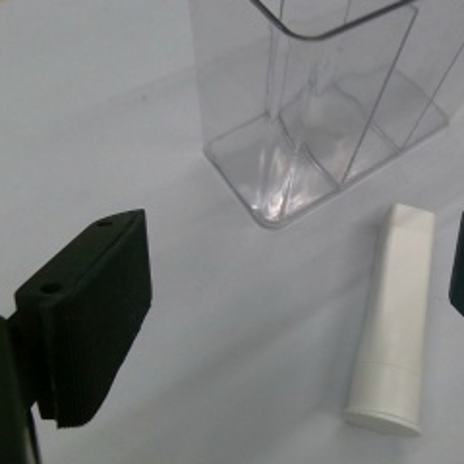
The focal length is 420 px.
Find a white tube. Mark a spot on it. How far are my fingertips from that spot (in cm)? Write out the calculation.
Where the fingertips would meet: pixel (312, 256), depth ~ 11.2 cm
White tube: pixel (395, 319), depth ~ 15.6 cm
Ahead = object depth - fingertip depth = 15.6 - 11.2 = 4.4 cm
Right of the fingertips ~ 3.5 cm
Down from the fingertips ~ 2.6 cm
Total distance = sqrt(ahead**2 + right**2 + down**2) = sqrt(4.4**2 + 3.5**2 + 2.6**2) = 6.2 cm
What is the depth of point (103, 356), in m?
0.076
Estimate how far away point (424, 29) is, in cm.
13.3
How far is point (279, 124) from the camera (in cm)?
13.5
